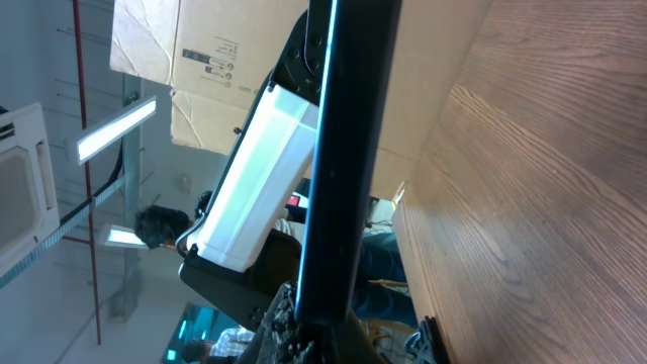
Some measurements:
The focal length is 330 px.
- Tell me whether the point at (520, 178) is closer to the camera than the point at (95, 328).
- Yep
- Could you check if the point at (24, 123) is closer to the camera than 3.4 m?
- Yep
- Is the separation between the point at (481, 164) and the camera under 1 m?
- Yep
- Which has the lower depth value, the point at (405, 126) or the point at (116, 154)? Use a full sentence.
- In the depth comparison of the point at (405, 126) and the point at (116, 154), the closer one is the point at (405, 126).
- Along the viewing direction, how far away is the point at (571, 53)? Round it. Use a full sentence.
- In this image, the depth of the point at (571, 53) is roughly 0.44 m.
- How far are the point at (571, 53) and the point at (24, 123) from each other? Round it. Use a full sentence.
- A string stretched from the point at (571, 53) to the point at (24, 123) would measure 2.41 m.
